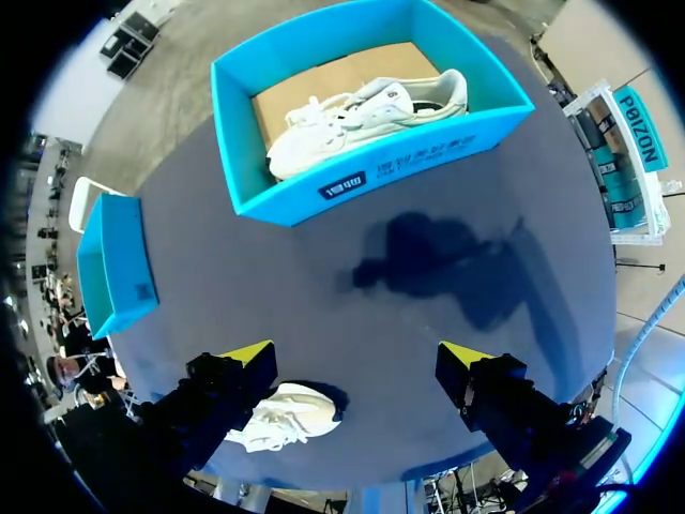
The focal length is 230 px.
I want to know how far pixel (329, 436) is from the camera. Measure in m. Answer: 0.358 meters
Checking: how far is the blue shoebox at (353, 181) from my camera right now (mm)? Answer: 252 millimeters
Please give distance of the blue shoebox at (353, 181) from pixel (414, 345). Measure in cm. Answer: 25.7 centimeters
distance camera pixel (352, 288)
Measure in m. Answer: 0.335 meters
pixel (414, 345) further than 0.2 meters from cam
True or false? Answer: True
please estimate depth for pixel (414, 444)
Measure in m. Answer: 0.343 meters
